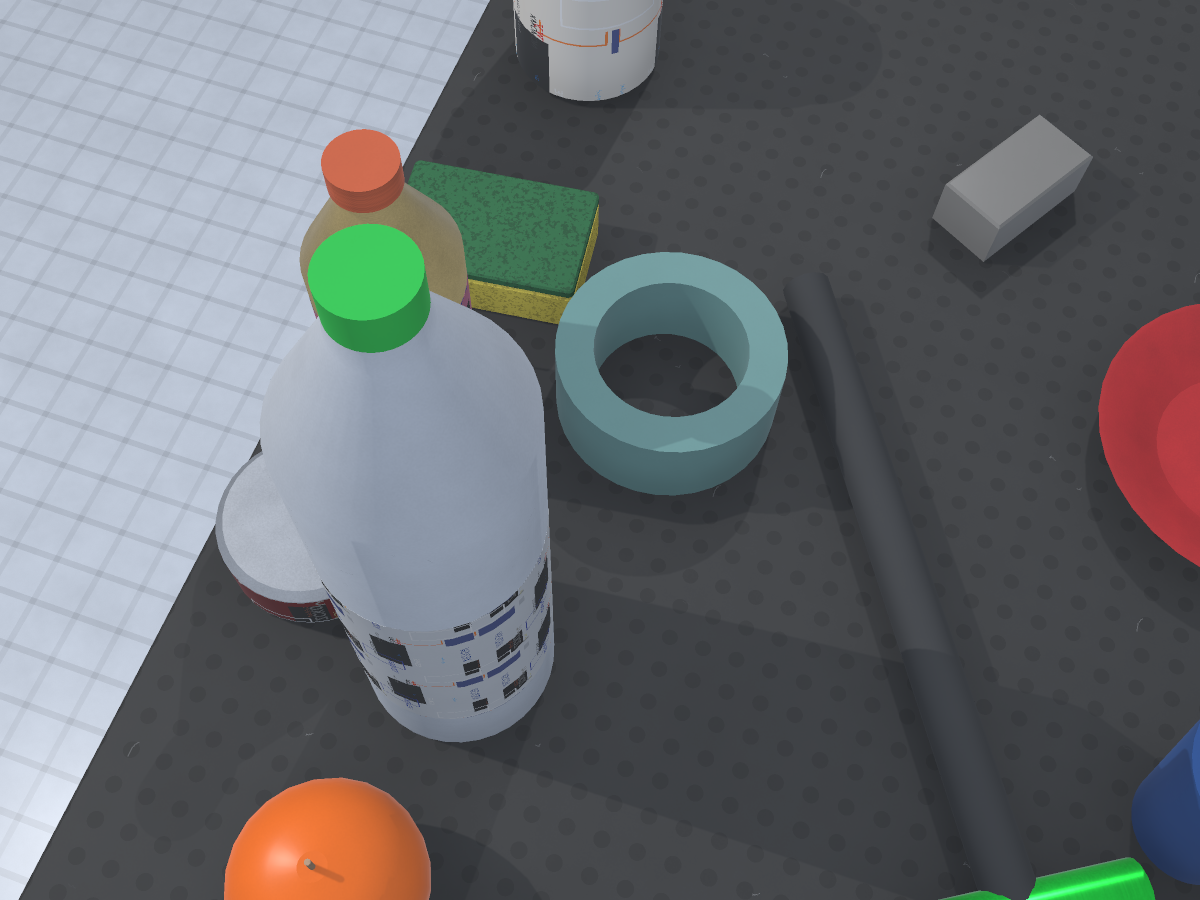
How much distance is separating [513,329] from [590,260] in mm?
59

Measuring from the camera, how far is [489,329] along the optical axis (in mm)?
399

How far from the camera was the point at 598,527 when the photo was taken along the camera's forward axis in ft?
2.109

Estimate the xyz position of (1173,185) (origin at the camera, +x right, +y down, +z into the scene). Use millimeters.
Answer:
(327, -151, 744)

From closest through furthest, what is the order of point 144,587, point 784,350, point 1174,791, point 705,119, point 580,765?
point 1174,791, point 580,765, point 784,350, point 705,119, point 144,587

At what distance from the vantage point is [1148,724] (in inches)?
23.74

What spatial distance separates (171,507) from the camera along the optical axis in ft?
4.710

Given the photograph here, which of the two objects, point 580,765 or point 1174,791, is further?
point 580,765

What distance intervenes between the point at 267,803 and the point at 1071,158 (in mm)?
527

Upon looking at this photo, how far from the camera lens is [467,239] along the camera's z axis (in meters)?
0.678

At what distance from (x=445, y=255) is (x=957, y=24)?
0.425 m

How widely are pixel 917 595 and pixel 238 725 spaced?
0.317 metres

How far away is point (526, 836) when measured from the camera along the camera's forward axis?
0.576 metres

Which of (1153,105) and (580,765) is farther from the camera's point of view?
(1153,105)

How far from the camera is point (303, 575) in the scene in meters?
0.592

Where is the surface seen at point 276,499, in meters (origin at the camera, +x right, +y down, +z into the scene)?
(-0.151, 0.023, 0.608)

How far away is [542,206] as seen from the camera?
688 mm

